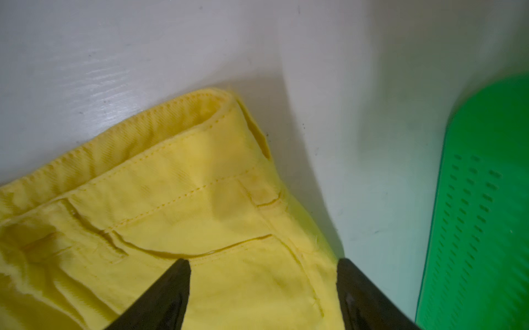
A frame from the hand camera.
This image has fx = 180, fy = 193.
The move that takes the tool tip to the green perforated basket at [474, 289], in its own frame, is 15.0 centimeters to the right, 4.4 centimeters down and 1.6 centimeters forward.
Laterally, the fabric at [171, 189] lies away from the gripper tips by 5.4 centimeters to the left.
Looking down the gripper's axis, the fingertips are behind the fabric at [171, 189] by 3.2 centimeters.
